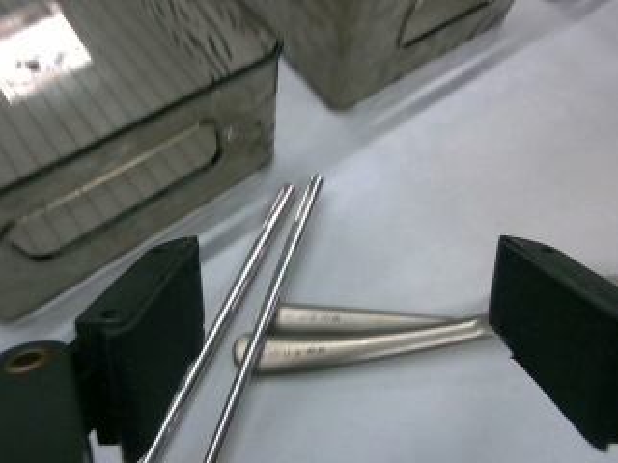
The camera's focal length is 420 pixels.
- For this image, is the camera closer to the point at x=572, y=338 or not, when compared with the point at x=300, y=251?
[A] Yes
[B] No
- A
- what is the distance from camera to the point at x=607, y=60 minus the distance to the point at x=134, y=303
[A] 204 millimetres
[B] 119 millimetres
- A
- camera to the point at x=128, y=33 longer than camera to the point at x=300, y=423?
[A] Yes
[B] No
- A
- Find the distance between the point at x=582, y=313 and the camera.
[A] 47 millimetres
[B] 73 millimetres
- B
